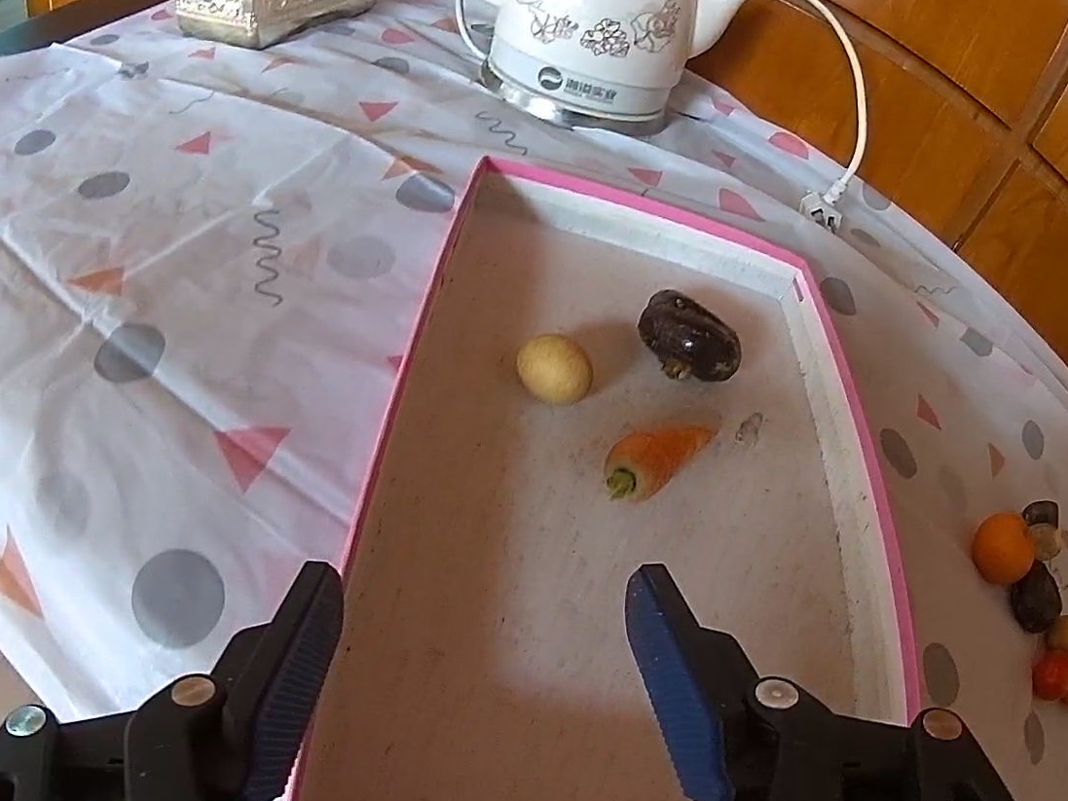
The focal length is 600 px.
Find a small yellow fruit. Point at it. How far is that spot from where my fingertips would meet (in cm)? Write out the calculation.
Where the fingertips would meet: at (480, 571), depth ~ 13.1 cm
Small yellow fruit: at (553, 370), depth ~ 20.8 cm
Ahead = object depth - fingertip depth = 20.8 - 13.1 = 7.7 cm
Right of the fingertips ~ 2.5 cm
Down from the fingertips ~ -5.1 cm
Straight-line distance = sqrt(ahead**2 + right**2 + down**2) = sqrt(7.7**2 + 2.5**2 + (-5.1)**2) = 9.6 cm
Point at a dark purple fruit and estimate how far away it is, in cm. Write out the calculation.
Location: (687, 336)
Edge pixels: (642, 310), (734, 375)
Apparent size = sqrt((734 - 642)**2 + (375 - 310)**2) = 113 px
Actual size ~ 4.5 cm
Distance from the camera = focal length * actual size / apparent size = 600 * 4.5 / 113 = 23.9 cm
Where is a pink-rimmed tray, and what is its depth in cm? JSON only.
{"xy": [779, 517], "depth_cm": 21.3}
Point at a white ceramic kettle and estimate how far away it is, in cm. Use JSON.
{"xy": [595, 17], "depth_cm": 32.5}
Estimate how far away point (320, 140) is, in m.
0.305
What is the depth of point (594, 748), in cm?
15.0
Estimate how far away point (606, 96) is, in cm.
37.2
